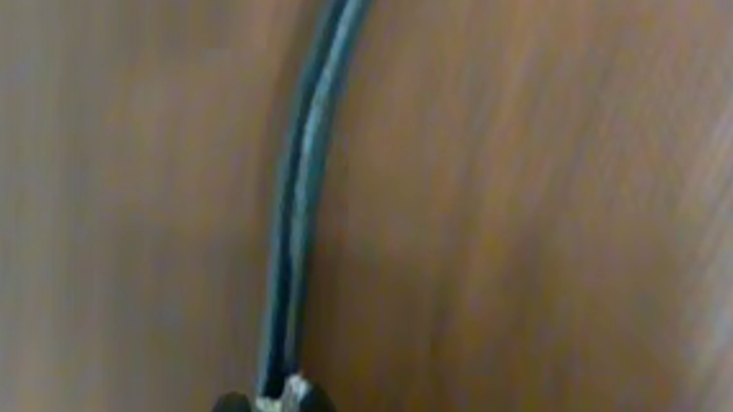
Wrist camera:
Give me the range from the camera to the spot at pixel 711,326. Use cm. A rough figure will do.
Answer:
9 cm
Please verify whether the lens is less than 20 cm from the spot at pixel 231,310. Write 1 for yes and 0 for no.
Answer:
1
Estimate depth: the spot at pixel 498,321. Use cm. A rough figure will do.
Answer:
10 cm
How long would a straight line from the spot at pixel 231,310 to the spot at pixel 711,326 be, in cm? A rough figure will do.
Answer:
5 cm
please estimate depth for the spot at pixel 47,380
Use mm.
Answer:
114 mm
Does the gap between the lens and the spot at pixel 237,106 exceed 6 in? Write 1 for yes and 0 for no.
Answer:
0
